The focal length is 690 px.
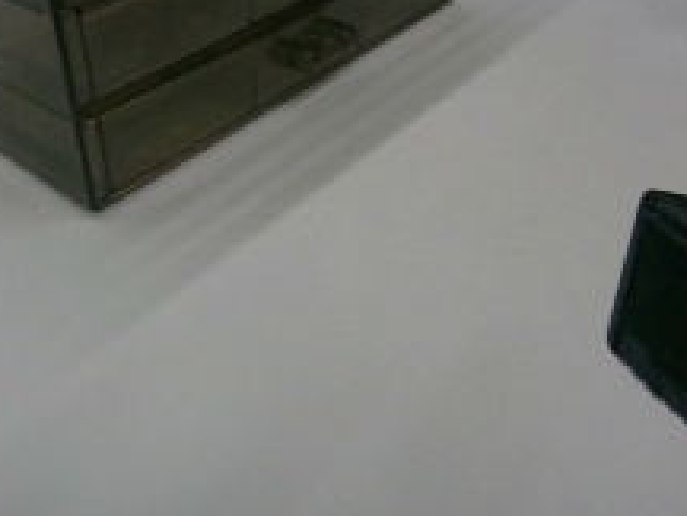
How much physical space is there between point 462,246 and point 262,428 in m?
0.092

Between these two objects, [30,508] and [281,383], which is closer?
[30,508]

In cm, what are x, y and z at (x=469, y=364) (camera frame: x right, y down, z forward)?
(3.1, 2.7, 18.7)

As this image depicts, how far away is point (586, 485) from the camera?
0.536 feet

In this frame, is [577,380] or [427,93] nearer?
[577,380]

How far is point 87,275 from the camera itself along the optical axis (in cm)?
20.1

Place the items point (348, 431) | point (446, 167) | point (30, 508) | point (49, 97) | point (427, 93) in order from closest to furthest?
point (30, 508)
point (348, 431)
point (49, 97)
point (446, 167)
point (427, 93)

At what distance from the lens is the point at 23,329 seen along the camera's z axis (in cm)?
18.2

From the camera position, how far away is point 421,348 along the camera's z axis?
190 mm

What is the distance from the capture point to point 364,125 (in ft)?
0.901

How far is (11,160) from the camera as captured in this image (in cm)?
24.1

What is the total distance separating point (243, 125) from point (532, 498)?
0.552ft

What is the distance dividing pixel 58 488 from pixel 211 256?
0.086 m

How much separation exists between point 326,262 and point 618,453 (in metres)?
0.090

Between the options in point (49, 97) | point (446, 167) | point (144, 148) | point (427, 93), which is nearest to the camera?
point (49, 97)

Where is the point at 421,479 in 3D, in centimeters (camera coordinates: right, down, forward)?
(1.6, 4.9, 16.0)

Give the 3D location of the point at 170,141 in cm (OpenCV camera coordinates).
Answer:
(-6.1, -4.1, 23.6)

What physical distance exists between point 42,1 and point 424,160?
0.142 m

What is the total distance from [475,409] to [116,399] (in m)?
0.088

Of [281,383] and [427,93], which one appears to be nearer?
[281,383]

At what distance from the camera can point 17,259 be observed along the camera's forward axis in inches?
7.99

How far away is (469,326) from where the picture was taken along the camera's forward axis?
7.79 inches

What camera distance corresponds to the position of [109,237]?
8.43 inches
